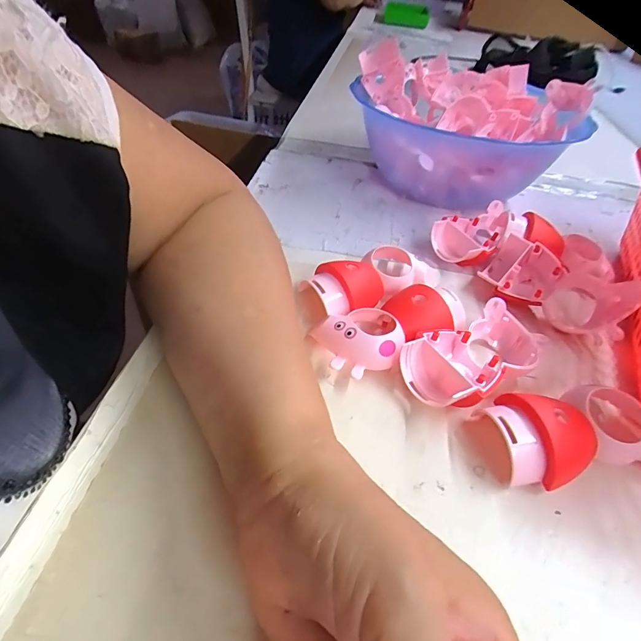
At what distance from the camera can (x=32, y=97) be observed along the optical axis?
152 millimetres

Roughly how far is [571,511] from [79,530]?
0.774ft

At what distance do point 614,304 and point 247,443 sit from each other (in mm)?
285

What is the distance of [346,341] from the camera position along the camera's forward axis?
24.5cm

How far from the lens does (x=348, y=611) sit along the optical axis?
0.337 ft

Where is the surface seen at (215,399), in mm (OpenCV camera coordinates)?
(-47, 35, 175)

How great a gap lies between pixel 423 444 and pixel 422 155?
0.290m

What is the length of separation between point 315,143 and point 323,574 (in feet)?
1.713

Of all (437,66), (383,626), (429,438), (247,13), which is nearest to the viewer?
(383,626)

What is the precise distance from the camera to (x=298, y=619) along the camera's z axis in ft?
0.430

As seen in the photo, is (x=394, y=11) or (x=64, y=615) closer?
(x=64, y=615)

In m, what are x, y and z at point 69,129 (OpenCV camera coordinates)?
(-0.105, -0.080, 0.164)

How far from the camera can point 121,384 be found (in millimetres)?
229

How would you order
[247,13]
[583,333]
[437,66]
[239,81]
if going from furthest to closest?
[239,81], [247,13], [437,66], [583,333]

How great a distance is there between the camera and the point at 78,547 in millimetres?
172

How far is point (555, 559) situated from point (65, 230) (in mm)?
273

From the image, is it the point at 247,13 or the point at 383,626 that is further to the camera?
the point at 247,13

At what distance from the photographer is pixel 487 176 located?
395 millimetres

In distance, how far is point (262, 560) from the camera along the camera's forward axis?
0.434ft

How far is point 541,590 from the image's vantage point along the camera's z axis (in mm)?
175

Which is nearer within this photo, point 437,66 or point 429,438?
point 429,438

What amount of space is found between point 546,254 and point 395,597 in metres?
0.291

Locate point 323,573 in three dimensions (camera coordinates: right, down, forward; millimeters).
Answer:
(1, 71, 110)
